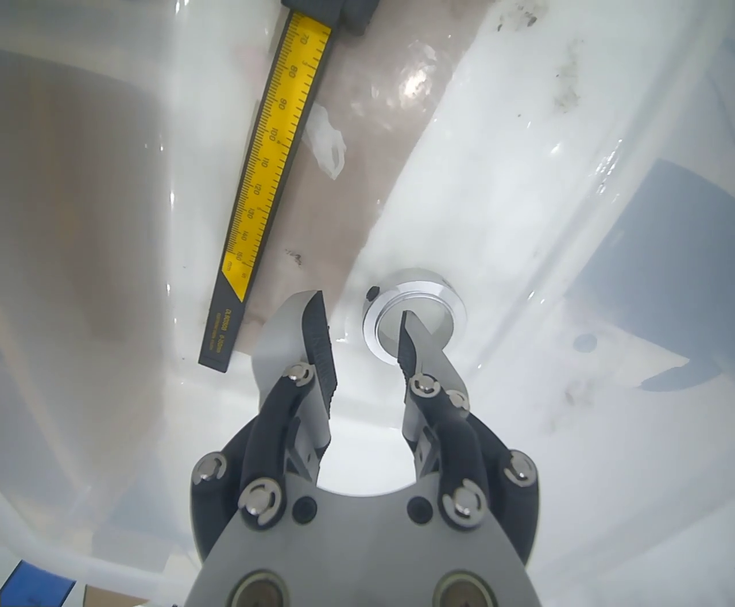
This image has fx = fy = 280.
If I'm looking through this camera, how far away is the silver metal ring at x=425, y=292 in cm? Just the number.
12.2
